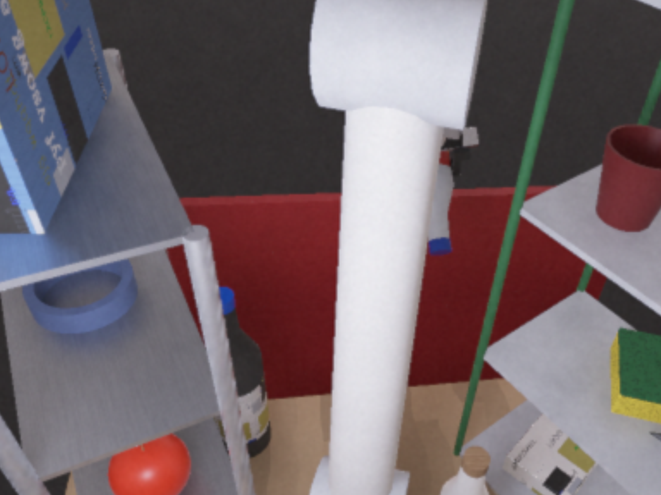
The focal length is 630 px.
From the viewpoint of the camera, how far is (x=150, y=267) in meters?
0.674

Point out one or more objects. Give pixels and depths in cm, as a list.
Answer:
- cup (636, 184): 54.4 cm
- box (549, 463): 86.0 cm

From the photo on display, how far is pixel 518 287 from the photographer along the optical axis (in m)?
1.188

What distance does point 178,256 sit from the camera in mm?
1076

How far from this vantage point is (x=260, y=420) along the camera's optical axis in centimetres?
89.3

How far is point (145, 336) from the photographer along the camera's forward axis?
1.982 feet

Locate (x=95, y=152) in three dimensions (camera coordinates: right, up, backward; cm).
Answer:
(-16.8, 6.9, -48.7)

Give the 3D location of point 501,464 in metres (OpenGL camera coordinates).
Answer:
(0.254, -0.324, -0.900)

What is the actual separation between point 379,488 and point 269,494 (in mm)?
288

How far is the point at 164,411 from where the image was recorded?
0.541m

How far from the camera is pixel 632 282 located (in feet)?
1.747

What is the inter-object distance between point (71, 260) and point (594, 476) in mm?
798

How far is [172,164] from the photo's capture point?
270.7 cm
